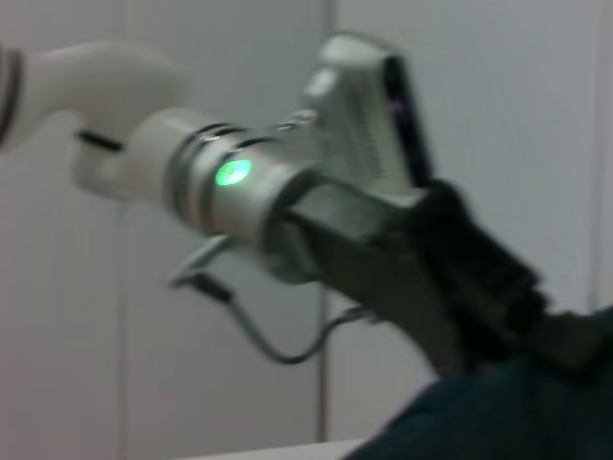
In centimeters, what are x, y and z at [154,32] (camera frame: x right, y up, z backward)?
(-26.4, 34.6, -134.4)

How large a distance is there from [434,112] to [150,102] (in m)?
0.53

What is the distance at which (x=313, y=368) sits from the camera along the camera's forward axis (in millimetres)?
1474

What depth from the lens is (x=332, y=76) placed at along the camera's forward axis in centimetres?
38.1

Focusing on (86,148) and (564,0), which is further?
(564,0)

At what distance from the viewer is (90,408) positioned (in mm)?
1467

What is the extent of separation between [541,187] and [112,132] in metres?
0.40

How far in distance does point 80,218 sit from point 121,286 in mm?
146

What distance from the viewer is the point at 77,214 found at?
1.38 m

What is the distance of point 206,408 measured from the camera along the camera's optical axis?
58.11 inches

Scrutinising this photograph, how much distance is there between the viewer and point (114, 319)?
4.685 ft

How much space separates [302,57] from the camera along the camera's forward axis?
1.37m

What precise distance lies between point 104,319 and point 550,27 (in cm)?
102.3

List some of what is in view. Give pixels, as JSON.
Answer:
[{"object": "bag", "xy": [525, 446]}]

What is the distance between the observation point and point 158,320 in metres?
1.43

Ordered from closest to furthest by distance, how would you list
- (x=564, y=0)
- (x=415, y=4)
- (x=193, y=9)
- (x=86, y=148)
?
(x=86, y=148) < (x=564, y=0) < (x=415, y=4) < (x=193, y=9)

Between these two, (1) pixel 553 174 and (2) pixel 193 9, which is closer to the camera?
(1) pixel 553 174

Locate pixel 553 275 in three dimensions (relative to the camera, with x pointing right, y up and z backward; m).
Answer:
(0.217, -0.040, -0.667)
